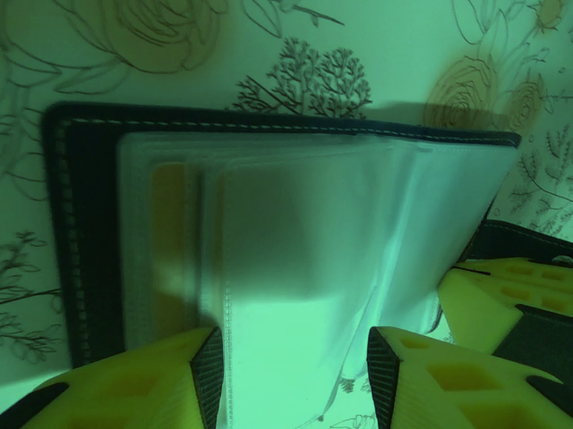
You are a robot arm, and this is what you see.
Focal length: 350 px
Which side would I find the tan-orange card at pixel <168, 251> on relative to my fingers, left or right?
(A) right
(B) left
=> B
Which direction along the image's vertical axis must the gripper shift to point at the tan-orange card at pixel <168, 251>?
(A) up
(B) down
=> A
